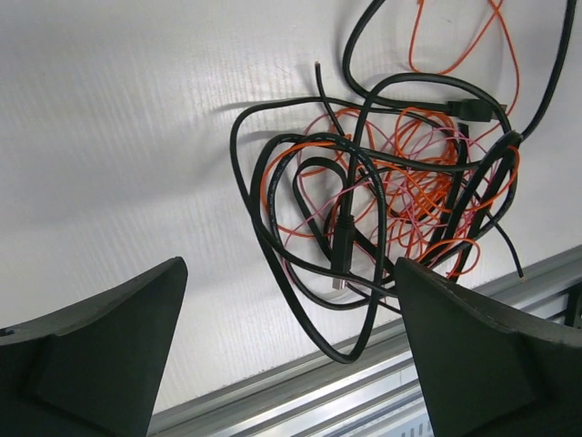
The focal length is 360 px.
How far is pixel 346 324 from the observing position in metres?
0.289

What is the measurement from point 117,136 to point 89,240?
2.41 inches

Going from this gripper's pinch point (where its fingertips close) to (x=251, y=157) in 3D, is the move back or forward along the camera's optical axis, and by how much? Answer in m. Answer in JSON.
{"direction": "forward", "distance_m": 0.068}

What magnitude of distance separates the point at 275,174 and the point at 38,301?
15.3 cm

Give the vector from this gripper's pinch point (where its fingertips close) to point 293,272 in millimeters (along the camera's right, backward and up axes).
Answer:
(2, -102, -17)

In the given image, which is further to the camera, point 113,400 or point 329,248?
point 329,248

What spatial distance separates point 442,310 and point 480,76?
0.740 ft

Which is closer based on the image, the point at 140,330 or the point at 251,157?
the point at 140,330

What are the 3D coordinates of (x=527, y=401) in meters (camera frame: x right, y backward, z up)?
(0.044, -0.065, -0.033)

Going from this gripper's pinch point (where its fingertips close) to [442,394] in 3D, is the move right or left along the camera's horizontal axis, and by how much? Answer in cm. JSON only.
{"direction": "right", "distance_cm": 4.5}

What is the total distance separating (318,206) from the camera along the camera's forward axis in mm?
245

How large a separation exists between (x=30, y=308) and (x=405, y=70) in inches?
10.69

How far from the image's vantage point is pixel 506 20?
0.825 ft

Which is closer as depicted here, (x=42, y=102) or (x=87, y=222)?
(x=42, y=102)

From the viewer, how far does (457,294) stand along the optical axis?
0.328 feet

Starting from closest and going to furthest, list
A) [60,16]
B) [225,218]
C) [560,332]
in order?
1. [560,332]
2. [60,16]
3. [225,218]

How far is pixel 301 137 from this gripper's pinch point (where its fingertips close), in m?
0.099

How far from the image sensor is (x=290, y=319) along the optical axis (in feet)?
0.875

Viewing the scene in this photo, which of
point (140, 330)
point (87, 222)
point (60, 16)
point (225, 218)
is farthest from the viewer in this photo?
point (225, 218)

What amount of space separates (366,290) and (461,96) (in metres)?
0.162

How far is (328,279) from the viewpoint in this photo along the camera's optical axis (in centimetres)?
26.7

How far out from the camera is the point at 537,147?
303 mm

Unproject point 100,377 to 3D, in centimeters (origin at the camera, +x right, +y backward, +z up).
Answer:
(-4.6, -8.4, -3.7)

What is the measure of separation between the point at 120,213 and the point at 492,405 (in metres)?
0.193

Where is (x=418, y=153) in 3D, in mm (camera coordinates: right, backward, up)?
(92, -261, 52)

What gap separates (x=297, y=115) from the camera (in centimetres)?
22.0

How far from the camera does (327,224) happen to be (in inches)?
9.77
